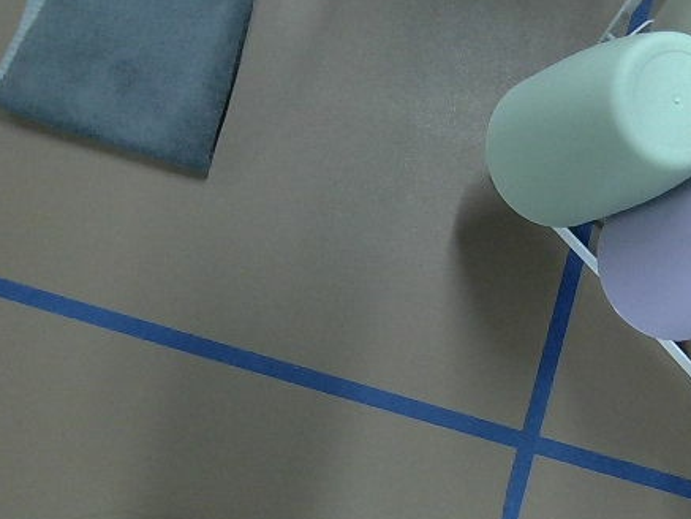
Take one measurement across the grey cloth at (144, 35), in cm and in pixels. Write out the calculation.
Real span ≈ 12.3 cm
Edge pixels: (29, 0), (238, 64)
Span in pixels = √((238 - 29)² + (64 - 0)²) = 219 px
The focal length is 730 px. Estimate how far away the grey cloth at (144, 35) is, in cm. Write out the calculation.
Depth = focal length · real span / span in pixels = 730 · 12.3 / 219 = 41.0 cm
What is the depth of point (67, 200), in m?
0.409
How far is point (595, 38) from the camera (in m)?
0.447
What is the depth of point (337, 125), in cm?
42.6
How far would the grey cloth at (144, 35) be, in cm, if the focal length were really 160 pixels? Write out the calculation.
Depth = focal length · real span / span in pixels = 160 · 12.3 / 219 = 9.0 cm
